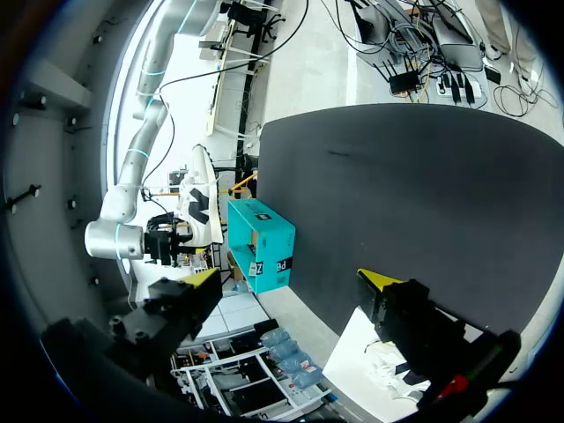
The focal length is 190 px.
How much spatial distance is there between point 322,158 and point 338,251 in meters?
0.283

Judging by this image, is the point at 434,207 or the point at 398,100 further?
the point at 398,100

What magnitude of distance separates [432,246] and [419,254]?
0.118ft

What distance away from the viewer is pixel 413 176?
1.018 feet

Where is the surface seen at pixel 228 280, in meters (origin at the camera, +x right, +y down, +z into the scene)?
(-1.218, 1.560, 3.600)

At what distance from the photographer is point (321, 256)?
579 millimetres

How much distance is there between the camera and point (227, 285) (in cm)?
343.6

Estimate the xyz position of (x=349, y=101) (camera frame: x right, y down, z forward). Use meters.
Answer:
(0.511, -0.850, 1.261)

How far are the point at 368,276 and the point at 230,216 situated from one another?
0.932 meters

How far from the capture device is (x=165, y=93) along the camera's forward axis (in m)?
2.208

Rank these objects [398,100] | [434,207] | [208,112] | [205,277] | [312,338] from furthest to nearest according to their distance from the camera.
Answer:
1. [208,112]
2. [312,338]
3. [398,100]
4. [434,207]
5. [205,277]

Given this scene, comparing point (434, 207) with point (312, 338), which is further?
point (312, 338)

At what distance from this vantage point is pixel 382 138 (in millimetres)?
365

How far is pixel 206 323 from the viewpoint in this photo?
2456 mm

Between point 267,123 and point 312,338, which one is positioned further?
point 312,338

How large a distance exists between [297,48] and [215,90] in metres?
1.371

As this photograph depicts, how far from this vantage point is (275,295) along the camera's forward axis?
8.585 feet

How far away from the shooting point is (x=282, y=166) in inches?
29.44

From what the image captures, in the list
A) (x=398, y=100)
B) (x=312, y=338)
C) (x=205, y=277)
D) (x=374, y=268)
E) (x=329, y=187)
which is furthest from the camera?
(x=312, y=338)

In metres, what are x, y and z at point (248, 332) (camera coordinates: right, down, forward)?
(-0.605, 2.049, 2.489)

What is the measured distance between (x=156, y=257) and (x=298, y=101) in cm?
205.2

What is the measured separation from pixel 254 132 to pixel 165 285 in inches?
123.76

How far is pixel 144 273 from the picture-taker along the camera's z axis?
9.258 feet
